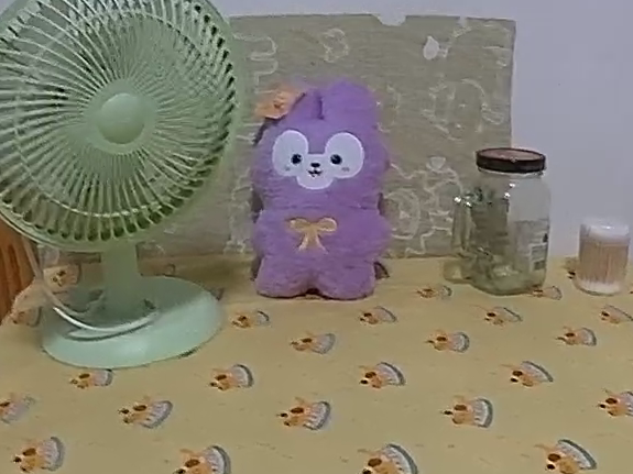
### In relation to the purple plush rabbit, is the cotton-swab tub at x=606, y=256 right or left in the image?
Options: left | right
right

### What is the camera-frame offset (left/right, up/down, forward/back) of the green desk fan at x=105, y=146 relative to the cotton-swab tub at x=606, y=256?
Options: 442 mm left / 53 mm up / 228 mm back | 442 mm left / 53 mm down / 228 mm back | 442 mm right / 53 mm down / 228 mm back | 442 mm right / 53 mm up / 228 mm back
442 mm left / 53 mm up / 228 mm back

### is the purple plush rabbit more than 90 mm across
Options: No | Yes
Yes

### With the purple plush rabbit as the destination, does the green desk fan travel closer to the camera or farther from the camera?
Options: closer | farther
farther

